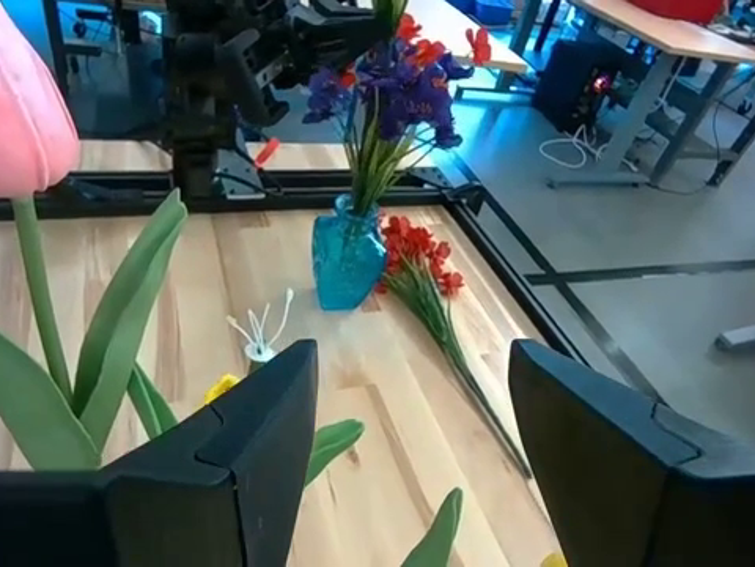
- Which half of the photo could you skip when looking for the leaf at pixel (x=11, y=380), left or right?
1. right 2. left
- 1
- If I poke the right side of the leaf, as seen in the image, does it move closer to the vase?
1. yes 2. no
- 2
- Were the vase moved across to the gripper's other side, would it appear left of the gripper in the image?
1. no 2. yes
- 1
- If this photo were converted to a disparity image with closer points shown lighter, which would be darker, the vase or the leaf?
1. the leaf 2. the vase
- 2
